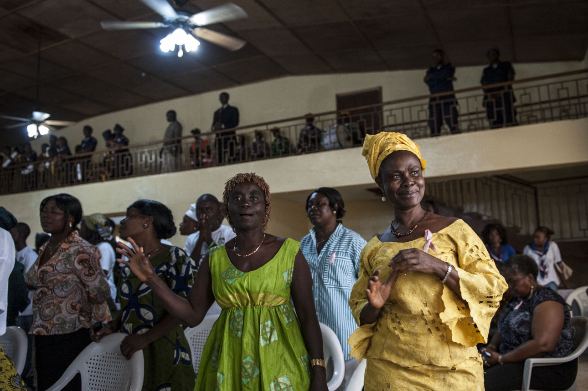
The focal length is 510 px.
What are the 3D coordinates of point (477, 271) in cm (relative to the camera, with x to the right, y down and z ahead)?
(54, 22, 149)

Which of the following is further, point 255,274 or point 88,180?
point 88,180

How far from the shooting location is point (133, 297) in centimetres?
229

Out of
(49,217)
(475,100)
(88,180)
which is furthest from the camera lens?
(88,180)

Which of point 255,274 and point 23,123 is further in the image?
point 23,123

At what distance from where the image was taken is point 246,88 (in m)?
11.8

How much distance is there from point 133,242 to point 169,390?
0.75 m

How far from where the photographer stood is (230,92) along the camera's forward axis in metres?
11.9

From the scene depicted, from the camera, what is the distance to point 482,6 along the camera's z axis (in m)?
7.14

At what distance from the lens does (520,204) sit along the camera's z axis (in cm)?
997

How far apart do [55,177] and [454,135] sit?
29.2 ft

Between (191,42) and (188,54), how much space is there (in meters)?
3.43

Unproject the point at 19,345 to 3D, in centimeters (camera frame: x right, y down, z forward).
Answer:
(-146, 80, 274)

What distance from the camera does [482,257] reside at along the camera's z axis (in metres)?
1.49

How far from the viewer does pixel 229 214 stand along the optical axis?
1.97m

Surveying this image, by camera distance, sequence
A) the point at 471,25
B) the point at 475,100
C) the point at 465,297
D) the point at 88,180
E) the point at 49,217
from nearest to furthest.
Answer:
the point at 465,297, the point at 49,217, the point at 471,25, the point at 475,100, the point at 88,180

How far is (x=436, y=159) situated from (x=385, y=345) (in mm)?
6407

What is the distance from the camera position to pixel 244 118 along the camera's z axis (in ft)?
38.5

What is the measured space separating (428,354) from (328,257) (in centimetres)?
155

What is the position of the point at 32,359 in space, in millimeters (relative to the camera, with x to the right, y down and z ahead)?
(-2176, 1370, 4278)

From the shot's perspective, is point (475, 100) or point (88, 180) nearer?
point (475, 100)

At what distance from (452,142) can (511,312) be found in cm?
488

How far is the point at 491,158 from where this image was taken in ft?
23.9
